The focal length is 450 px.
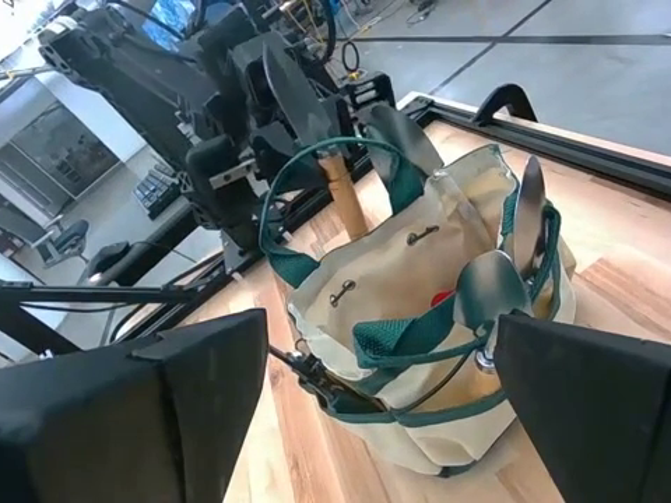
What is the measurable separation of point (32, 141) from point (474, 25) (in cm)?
398.7

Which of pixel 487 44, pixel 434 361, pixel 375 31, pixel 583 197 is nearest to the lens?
pixel 434 361

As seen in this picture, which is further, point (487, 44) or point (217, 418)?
point (487, 44)

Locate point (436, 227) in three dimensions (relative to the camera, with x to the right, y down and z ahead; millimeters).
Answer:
(80, -19, 359)

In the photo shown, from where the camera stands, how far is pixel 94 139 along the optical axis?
447.6 cm

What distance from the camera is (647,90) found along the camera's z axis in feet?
5.95

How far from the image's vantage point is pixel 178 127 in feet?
2.07

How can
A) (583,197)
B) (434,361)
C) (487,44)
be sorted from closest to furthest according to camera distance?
(434,361)
(583,197)
(487,44)

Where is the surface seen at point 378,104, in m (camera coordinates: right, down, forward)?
(0.036, -0.123, 0.380)

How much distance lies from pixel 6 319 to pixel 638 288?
2.677 feet

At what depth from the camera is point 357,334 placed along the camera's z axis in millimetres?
249

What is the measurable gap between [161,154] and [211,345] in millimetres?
633

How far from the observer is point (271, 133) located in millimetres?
344

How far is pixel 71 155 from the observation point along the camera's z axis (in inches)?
172.77

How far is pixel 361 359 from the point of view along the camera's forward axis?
0.794 feet

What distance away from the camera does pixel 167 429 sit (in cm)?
6.6

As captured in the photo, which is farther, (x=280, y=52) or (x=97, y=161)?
(x=97, y=161)

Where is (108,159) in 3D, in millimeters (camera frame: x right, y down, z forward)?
(-2266, -914, 4554)

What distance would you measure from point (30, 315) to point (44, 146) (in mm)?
4342

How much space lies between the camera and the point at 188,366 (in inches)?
2.78

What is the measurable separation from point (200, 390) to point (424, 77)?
3.51 m

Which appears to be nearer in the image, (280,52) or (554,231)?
(554,231)

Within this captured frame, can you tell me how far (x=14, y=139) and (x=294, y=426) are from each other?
4849mm
